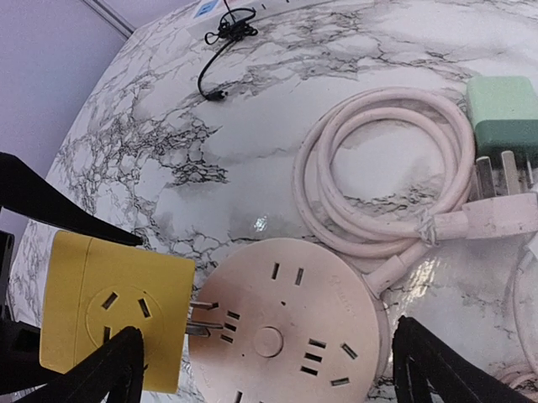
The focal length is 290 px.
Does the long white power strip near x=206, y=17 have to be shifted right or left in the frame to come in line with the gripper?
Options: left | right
right
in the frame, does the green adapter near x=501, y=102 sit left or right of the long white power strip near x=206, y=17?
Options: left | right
right
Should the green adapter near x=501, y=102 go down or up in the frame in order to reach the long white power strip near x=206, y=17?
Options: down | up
up
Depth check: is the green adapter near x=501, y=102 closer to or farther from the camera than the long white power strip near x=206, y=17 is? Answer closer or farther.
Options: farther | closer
closer
